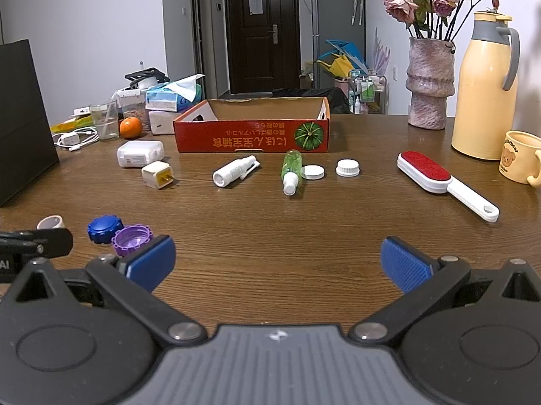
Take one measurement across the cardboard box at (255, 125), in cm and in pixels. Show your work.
Physical span ≈ 32.6 cm
Opposite edges: (174, 125), (329, 125)
Span in pixels = 329 − 174 = 155 px
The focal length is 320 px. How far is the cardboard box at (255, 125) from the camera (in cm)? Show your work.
Distance = focal length × physical span ÷ span in pixels = 320 × 32.6 ÷ 155 = 67.3 cm
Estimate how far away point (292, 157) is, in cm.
55.0
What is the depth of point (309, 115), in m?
0.84
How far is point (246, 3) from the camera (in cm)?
464.0
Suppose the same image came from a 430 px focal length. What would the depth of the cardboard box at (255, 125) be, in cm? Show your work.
Distance = focal length × physical span ÷ span in pixels = 430 × 32.6 ÷ 155 = 90.4 cm
